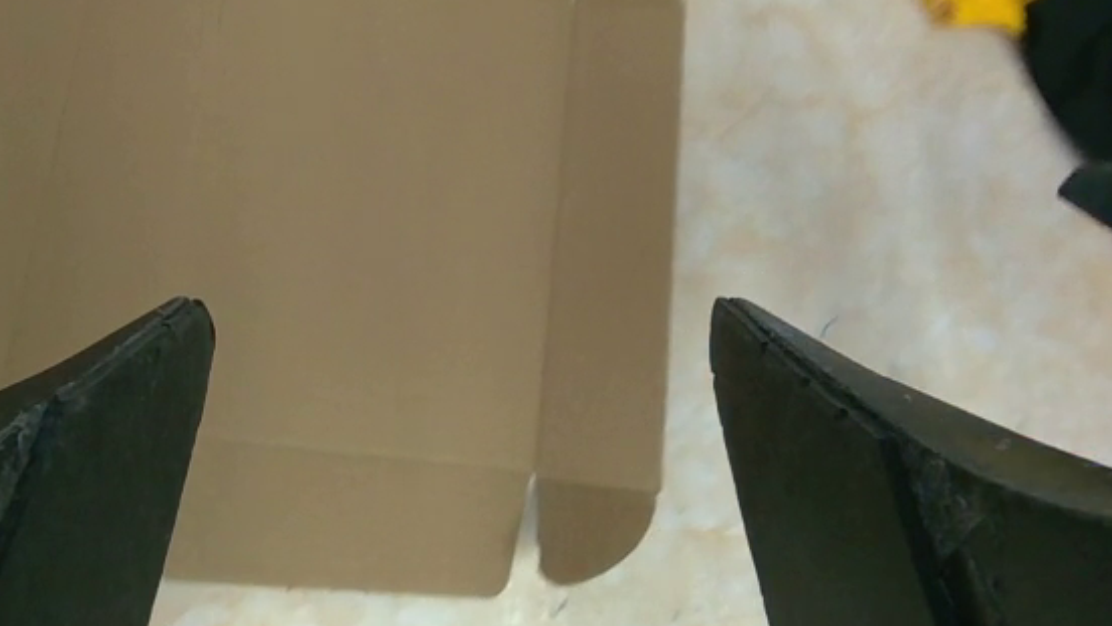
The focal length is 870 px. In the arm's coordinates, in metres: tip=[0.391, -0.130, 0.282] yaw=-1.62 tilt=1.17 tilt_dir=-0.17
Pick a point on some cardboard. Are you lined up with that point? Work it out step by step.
Cardboard: pixel (13, 97)
Spot straight below the gripper: (297, 407)
Error right in the picture ≈ -0.135 m
Error up in the picture ≈ 0.131 m
Picture right, in the arm's axes = (cos(yaw), sin(yaw)) = (cos(-1.62), sin(-1.62)) = (-0.049, -0.999)
Picture up, in the arm's axes = (-sin(yaw), cos(yaw)) = (0.999, -0.049)
Move = error right × picture right + error up × picture up = -0.135 × (-0.049, -0.999) + 0.131 × (0.999, -0.049) = (0.137, 0.128) m
Goal = tip + move = (0.391, -0.130) + (0.137, 0.128) = (0.528, -0.002) m
Distance to move = √(0.137² + 0.128²) = 0.187 m
Lined up (within 0.02 m)? 0.187 ≥ 0.02, so no
